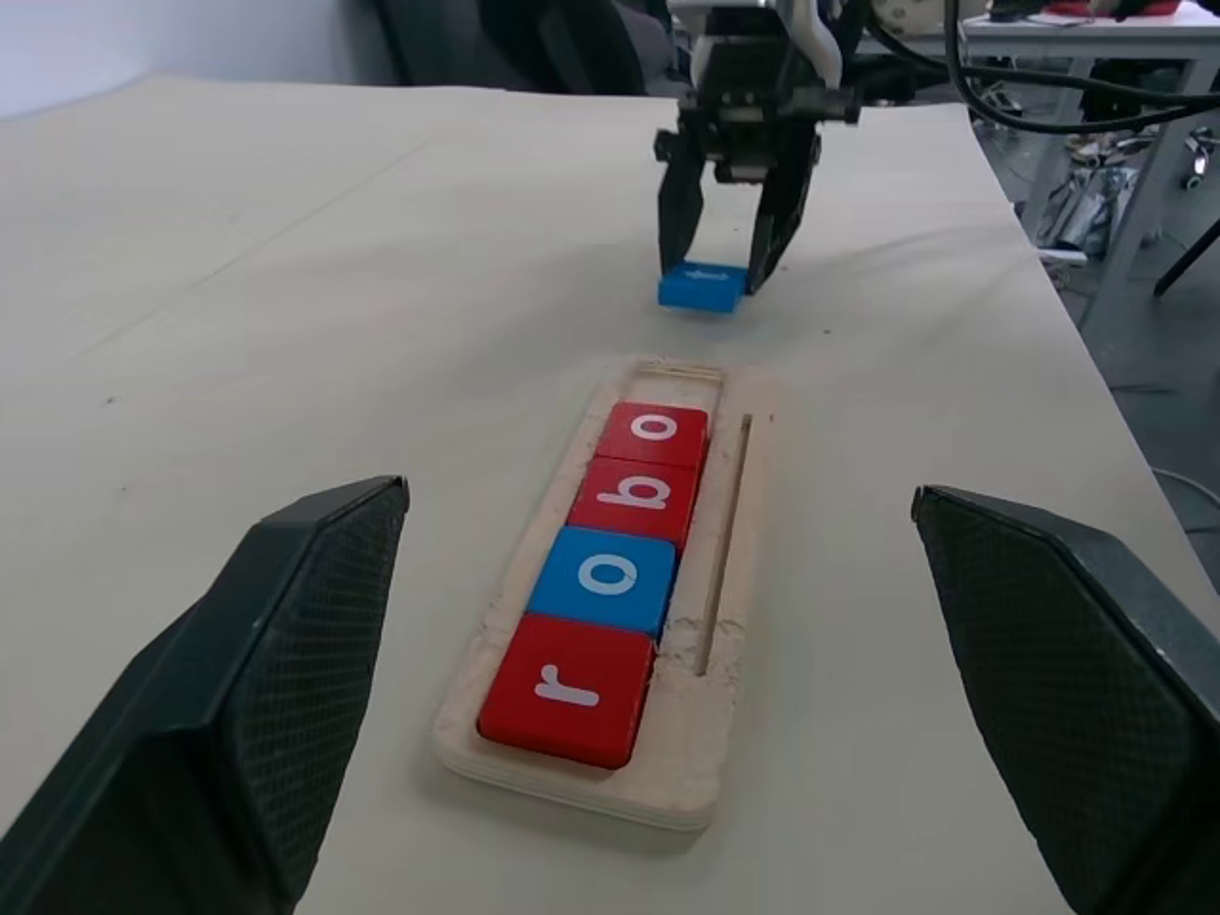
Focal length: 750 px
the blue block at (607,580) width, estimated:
2.9 cm
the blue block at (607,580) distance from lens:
17.1 cm
